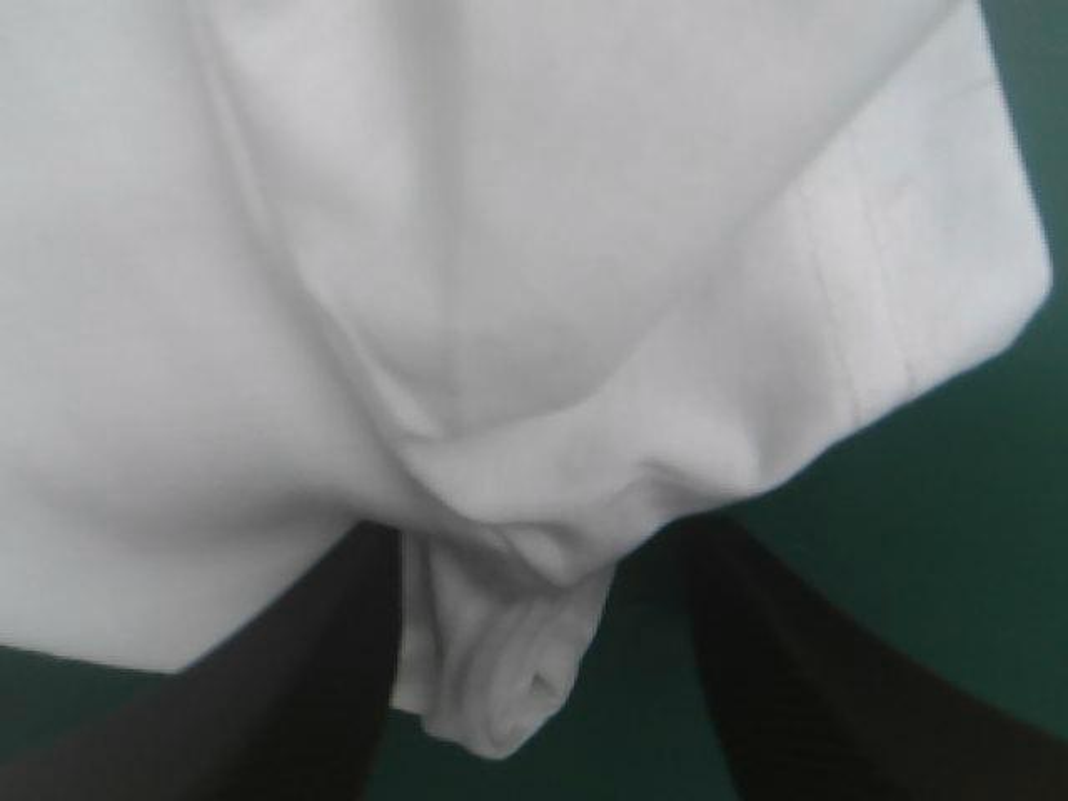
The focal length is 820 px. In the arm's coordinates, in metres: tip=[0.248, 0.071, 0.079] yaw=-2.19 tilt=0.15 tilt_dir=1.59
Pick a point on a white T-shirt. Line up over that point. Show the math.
White T-shirt: at (518, 282)
Spot straight below the gripper: (541, 578)
Offset right in the image ≈ -0.003 m
Offset up in the image ≈ 0.053 m
Image right, in the arm's axes = (cos(yaw), sin(yaw)) = (cos(-2.19), sin(-2.19)) = (-0.580, -0.814)
Image up, in the arm's axes = (-sin(yaw), cos(yaw)) = (0.814, -0.580)
Move = offset right × image right + offset up × image up = -0.003 × (-0.580, -0.814) + 0.053 × (0.814, -0.580) = (0.045, -0.028) m
Goal = tip + move = (0.248, 0.071) + (0.045, -0.028) = (0.293, 0.043) m
Distance to move = √(0.045² + (-0.028)²) = 0.053 m
Already lined up (within 0.02 m)? 0.053 ≥ 0.02, so no
